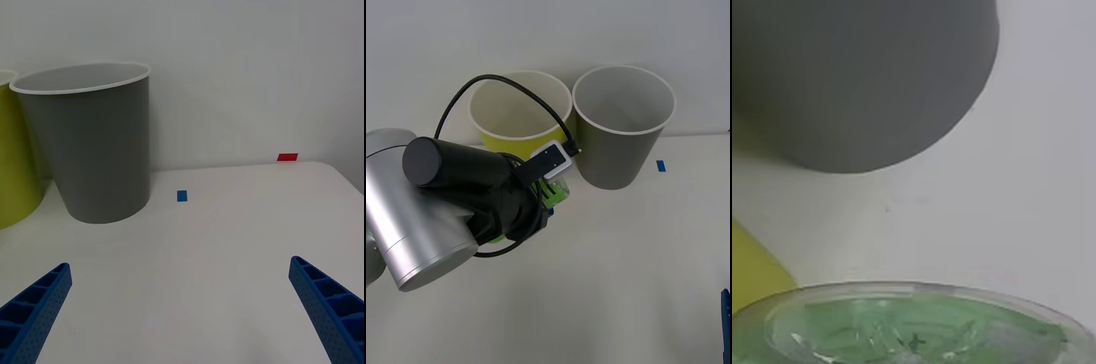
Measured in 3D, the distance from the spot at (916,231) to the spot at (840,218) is 0.046 m.
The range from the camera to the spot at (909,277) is 0.348 m.
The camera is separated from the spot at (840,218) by 0.374 m.
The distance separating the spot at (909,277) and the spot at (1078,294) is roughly 0.087 m.
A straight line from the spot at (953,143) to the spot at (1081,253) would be 0.094 m long.
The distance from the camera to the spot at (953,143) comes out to 0.373 m.
